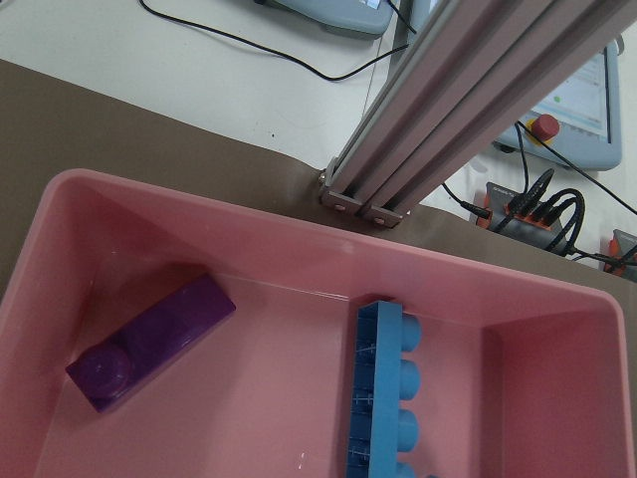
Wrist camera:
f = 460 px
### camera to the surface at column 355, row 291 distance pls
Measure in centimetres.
Roughly 32.3 cm from the viewpoint.

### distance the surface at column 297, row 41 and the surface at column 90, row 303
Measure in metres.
roughly 0.387 m

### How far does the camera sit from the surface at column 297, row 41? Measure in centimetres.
The surface at column 297, row 41 sits about 54.0 cm away.

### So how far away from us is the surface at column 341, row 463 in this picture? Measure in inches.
12.0 in, roughly.

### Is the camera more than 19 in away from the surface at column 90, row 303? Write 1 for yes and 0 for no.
0

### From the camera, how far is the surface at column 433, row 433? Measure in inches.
Looks like 12.9 in.

